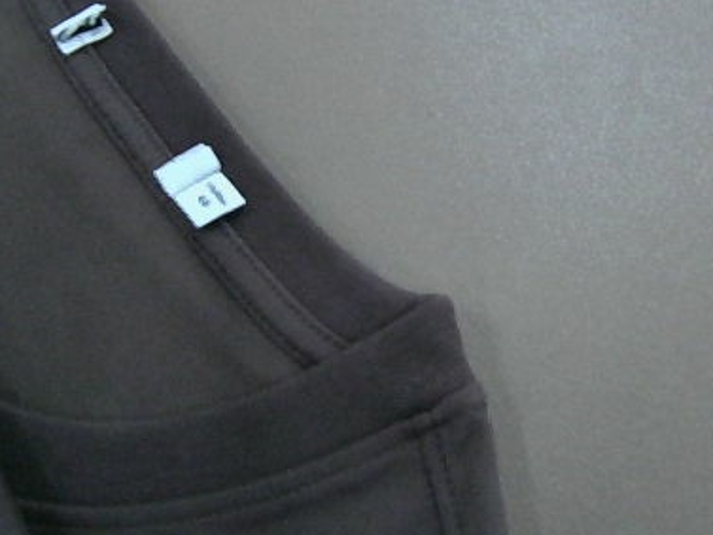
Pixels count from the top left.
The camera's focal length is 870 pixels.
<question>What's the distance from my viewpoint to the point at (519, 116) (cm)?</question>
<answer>It's roughly 19.6cm from the lens.</answer>
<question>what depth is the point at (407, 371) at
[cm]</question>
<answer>The camera is 17.5cm from the point at (407, 371).</answer>
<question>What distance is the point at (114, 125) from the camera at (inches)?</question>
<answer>The camera is 8.1in from the point at (114, 125).</answer>
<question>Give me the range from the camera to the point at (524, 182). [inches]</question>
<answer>Somewhere near 7.5in.</answer>
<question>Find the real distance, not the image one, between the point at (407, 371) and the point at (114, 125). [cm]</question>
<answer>That's roughly 9.1cm.</answer>
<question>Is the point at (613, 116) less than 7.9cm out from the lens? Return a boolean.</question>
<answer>False</answer>
